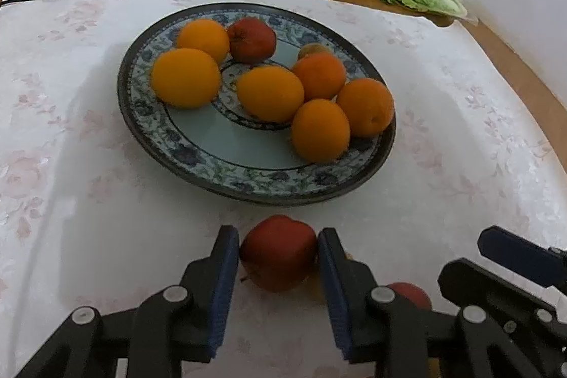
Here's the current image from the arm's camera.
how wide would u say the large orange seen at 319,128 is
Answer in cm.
roughly 3.1 centimeters

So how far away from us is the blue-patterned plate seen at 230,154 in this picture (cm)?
Its depth is about 16.1 centimeters.

